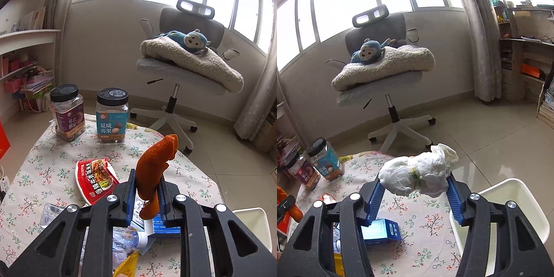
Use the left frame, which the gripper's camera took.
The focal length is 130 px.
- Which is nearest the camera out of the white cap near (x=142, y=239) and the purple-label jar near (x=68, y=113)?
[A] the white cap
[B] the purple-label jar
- A
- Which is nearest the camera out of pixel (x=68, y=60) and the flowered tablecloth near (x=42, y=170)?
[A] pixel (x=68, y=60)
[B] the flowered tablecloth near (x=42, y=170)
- B
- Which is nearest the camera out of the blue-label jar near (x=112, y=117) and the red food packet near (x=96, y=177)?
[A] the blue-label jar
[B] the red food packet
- B
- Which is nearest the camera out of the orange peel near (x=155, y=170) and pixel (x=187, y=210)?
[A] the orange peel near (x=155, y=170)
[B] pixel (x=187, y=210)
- B
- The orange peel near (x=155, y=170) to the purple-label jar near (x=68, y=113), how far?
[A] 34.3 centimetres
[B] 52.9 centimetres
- A
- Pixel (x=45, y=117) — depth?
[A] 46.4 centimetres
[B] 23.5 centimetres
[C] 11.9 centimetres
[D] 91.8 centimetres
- D
